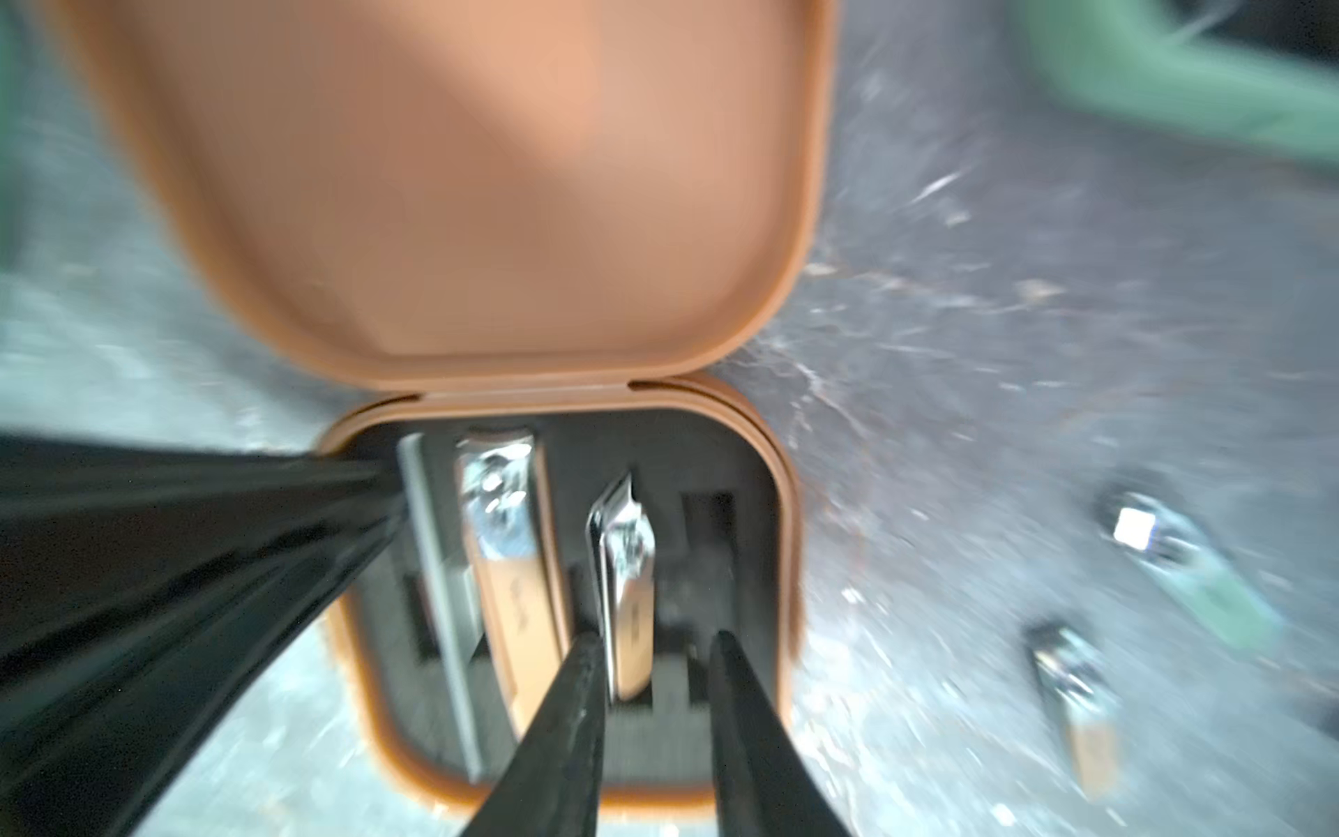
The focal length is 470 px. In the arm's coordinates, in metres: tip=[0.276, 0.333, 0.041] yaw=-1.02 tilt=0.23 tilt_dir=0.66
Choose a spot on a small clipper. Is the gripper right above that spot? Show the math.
Small clipper: at (621, 533)
Going straight down, the gripper lands at: (664, 596)
Error right in the picture ≈ -0.011 m
Error up in the picture ≈ 0.016 m
Picture right, in the arm's axes = (cos(yaw), sin(yaw)) = (cos(-1.02), sin(-1.02)) = (0.523, -0.852)
Picture up, in the arm's axes = (-sin(yaw), cos(yaw)) = (0.852, 0.523)
Move = error right × picture right + error up × picture up = -0.011 × (0.523, -0.852) + 0.016 × (0.852, 0.523) = (0.008, 0.018) m
Target = tip + move = (0.276, 0.333) + (0.008, 0.018) = (0.284, 0.351) m
Distance to move = √(0.008² + 0.018²) = 0.01970 m
Lined up (within 0.02 m)? 0.01970 < 0.02, so yes
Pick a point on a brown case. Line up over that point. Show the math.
Brown case: at (495, 201)
Going straight down, the gripper lands at: (664, 596)
Error right in the picture ≈ -0.037 m
Error up in the picture ≈ 0.087 m
Picture right, in the arm's axes = (cos(yaw), sin(yaw)) = (cos(-1.02), sin(-1.02)) = (0.523, -0.852)
Picture up, in the arm's axes = (-sin(yaw), cos(yaw)) = (0.852, 0.523)
Move = error right × picture right + error up × picture up = -0.037 × (0.523, -0.852) + 0.087 × (0.852, 0.523) = (0.055, 0.077) m
Target = tip + move = (0.276, 0.333) + (0.055, 0.077) = (0.331, 0.410) m
Distance to move = √(0.055² + 0.077²) = 0.095 m
Already lined up (within 0.02 m)? 0.095 ≥ 0.02, so no
